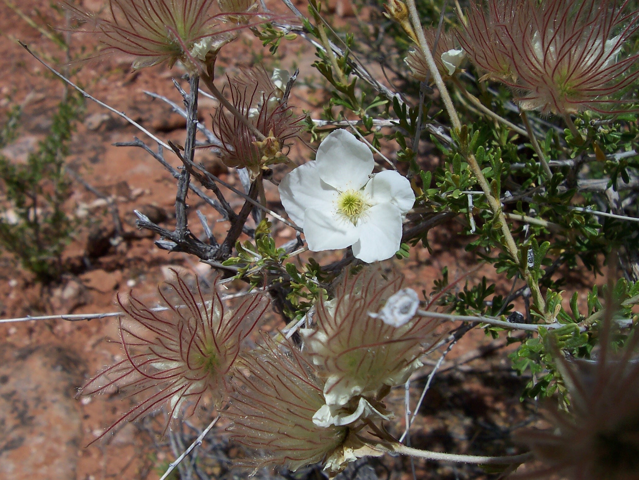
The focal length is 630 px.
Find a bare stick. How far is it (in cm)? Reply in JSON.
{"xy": [188, 156], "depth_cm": 15.1}
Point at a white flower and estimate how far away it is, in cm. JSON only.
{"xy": [347, 199], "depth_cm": 15.5}
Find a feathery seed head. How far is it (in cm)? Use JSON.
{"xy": [177, 349], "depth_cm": 14.7}
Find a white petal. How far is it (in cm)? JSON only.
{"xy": [344, 416], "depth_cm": 13.0}
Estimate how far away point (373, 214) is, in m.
0.150
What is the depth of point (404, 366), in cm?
13.1
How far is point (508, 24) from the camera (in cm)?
14.9
